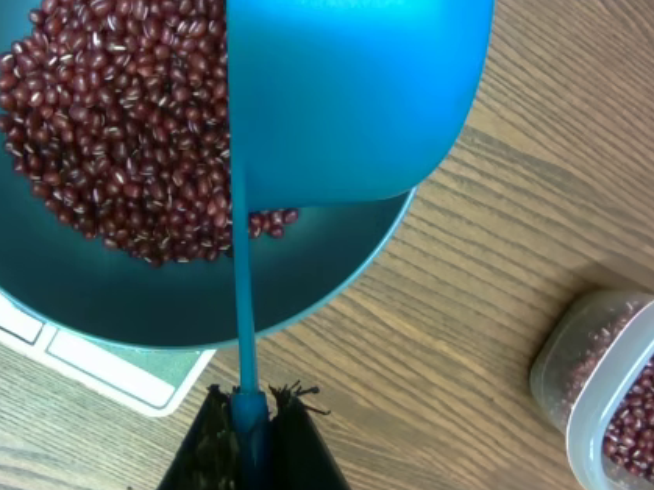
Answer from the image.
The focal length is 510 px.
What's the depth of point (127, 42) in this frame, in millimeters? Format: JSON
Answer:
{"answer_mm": 184}
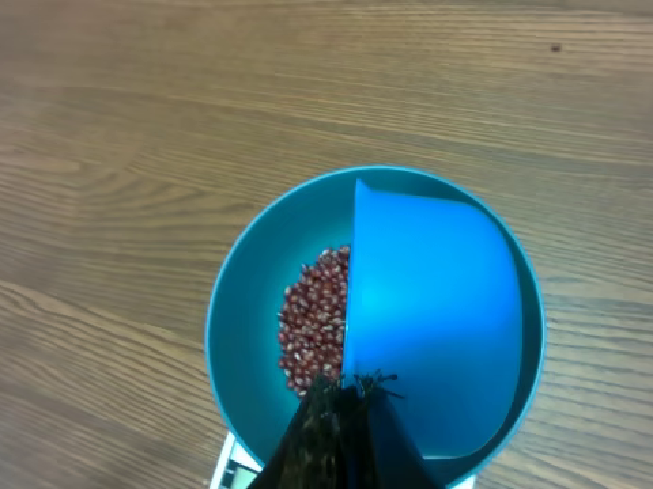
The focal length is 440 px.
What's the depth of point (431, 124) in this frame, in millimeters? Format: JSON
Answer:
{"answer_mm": 365}
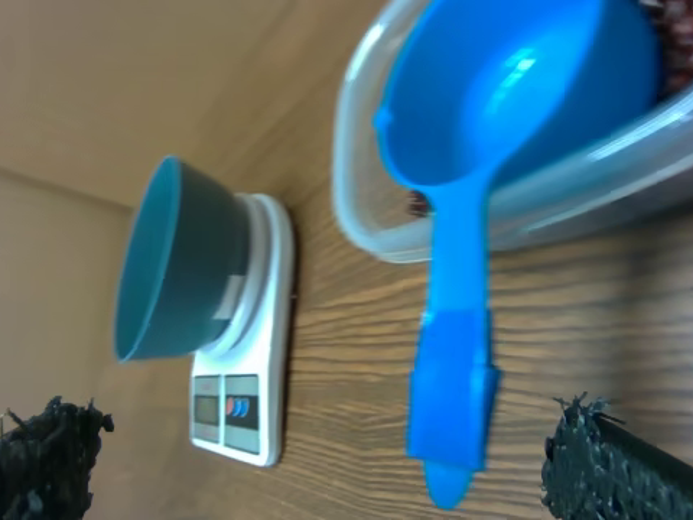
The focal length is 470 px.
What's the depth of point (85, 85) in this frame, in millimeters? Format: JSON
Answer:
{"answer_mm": 699}
